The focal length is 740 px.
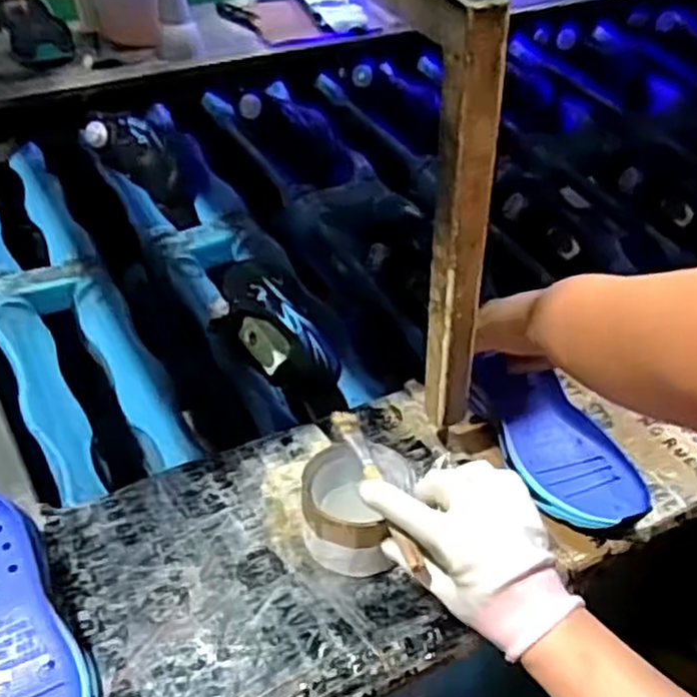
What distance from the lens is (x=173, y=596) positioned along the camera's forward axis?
0.487m

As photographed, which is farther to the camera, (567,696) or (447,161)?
(447,161)

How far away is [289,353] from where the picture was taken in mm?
718

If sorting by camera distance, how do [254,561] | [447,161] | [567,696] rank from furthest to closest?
[254,561], [447,161], [567,696]

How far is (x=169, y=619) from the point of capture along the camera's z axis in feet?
1.554

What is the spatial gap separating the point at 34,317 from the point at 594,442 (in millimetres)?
572

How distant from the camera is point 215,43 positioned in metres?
1.163

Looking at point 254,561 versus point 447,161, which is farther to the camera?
point 254,561

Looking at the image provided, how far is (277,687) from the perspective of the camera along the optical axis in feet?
1.395

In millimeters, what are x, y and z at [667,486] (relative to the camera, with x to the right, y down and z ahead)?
(250, 109, 558)

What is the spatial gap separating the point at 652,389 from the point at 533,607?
0.466 ft

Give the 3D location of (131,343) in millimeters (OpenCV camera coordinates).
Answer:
(-211, 8, 776)

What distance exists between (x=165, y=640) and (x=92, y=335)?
0.421 meters

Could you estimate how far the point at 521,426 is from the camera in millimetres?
603

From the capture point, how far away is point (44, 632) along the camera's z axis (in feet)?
1.455

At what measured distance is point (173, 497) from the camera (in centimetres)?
55.9

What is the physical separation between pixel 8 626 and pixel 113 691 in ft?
0.257

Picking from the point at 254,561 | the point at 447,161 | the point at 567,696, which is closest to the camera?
the point at 567,696

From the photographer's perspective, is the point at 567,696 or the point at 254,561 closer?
the point at 567,696

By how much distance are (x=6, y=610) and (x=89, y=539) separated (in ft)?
0.264

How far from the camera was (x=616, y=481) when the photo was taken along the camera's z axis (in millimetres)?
548

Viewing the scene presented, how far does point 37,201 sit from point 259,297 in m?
0.380

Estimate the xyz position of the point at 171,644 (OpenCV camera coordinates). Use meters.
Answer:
(-0.116, 0.193, 0.458)
